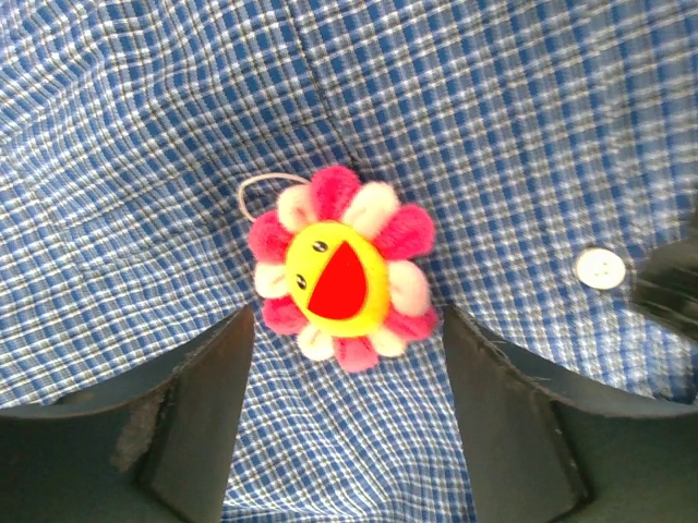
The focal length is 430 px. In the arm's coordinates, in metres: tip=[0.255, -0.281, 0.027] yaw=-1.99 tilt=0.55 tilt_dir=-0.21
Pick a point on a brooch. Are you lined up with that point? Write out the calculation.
Brooch: at (343, 275)
Going straight down, the gripper lands at: (347, 315)
Offset right in the picture ~ 0.001 m
Offset up in the picture ~ 0.021 m
Picture right, in the arm's axes = (cos(yaw), sin(yaw)) = (cos(-1.99), sin(-1.99)) = (-0.407, -0.913)
Picture up, in the arm's axes = (-sin(yaw), cos(yaw)) = (0.913, -0.407)
Move = offset right * picture right + offset up * picture up = 0.001 * (-0.407, -0.913) + 0.021 * (0.913, -0.407) = (0.019, -0.009) m
Goal = tip + move = (0.255, -0.281) + (0.019, -0.009) = (0.274, -0.290) m
Distance to move = sqrt(0.019**2 + (-0.009)**2) = 0.021 m
Lined up (within 0.02 m)? 0.021 >= 0.02, so no
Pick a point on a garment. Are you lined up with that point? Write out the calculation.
Garment: at (513, 119)
Going straight down, the gripper lands at: (347, 315)
Offset right in the picture ~ 0.049 m
Offset up in the picture ~ 0.065 m
Picture right, in the arm's axes = (cos(yaw), sin(yaw)) = (cos(-1.99), sin(-1.99)) = (-0.407, -0.913)
Picture up, in the arm's axes = (-sin(yaw), cos(yaw)) = (0.913, -0.407)
Move = offset right * picture right + offset up * picture up = 0.049 * (-0.407, -0.913) + 0.065 * (0.913, -0.407) = (0.039, -0.071) m
Goal = tip + move = (0.255, -0.281) + (0.039, -0.071) = (0.294, -0.352) m
Distance to move = sqrt(0.039**2 + (-0.071)**2) = 0.081 m
Lined up (within 0.02 m)? 0.081 >= 0.02, so no
